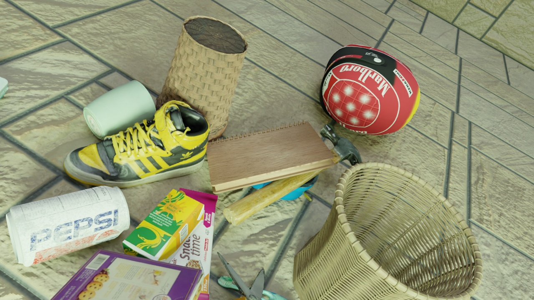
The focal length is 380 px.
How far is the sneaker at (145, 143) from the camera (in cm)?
63.5
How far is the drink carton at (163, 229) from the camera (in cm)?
57.3
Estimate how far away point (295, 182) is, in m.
0.68
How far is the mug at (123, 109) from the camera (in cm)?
69.8
